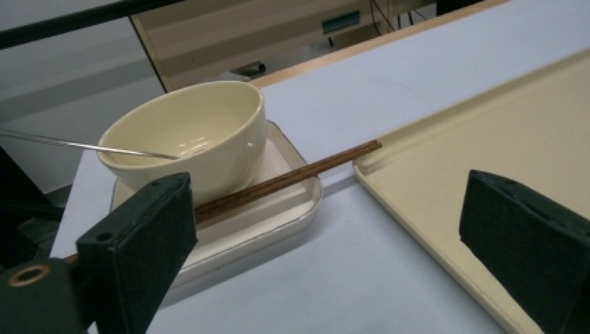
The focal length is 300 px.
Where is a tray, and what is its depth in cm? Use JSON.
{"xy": [512, 134], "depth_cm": 23.4}
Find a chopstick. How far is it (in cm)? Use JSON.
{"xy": [216, 208], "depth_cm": 20.4}
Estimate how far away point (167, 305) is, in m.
0.176
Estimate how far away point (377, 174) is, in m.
0.227
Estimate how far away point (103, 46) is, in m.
1.133
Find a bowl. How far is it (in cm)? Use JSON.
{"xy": [199, 124], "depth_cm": 27.1}
